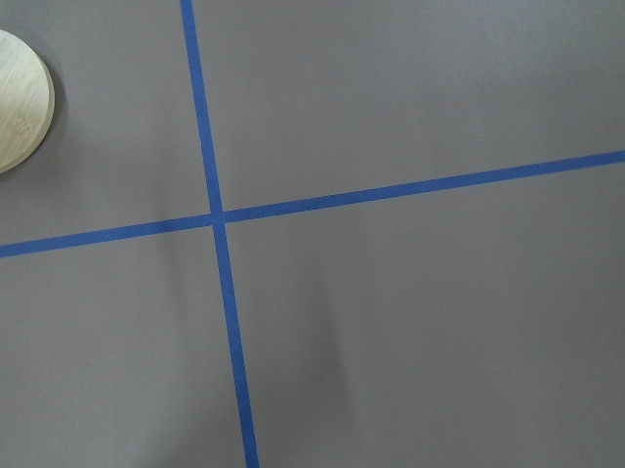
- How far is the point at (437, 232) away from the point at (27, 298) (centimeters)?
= 33.6
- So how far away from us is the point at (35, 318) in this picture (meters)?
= 0.360
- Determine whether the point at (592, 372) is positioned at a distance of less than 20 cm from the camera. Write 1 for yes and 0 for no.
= 0
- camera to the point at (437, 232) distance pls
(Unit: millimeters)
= 379
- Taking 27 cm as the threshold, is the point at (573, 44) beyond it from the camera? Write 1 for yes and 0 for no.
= 1
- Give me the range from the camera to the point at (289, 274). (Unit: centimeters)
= 37.2
